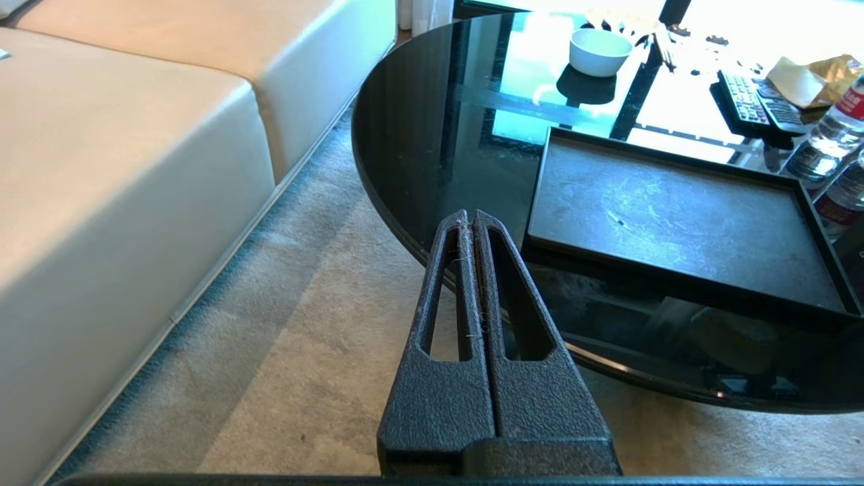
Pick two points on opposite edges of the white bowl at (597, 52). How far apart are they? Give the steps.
True size ~ 10.4 cm
Edges: (569, 46), (625, 59)
Apparent size = sqrt((625 - 569)**2 + (59 - 46)**2) = 57 px
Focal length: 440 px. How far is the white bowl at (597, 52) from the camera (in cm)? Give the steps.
Distance = focal length * true size / apparent size = 440 * 10.4 / 57 = 80.3 cm
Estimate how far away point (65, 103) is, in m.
0.685
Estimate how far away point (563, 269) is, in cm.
49.4
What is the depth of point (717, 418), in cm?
84.1
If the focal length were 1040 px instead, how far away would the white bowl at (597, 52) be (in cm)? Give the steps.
Distance = focal length * true size / apparent size = 1040 * 10.4 / 57 = 189.8 cm
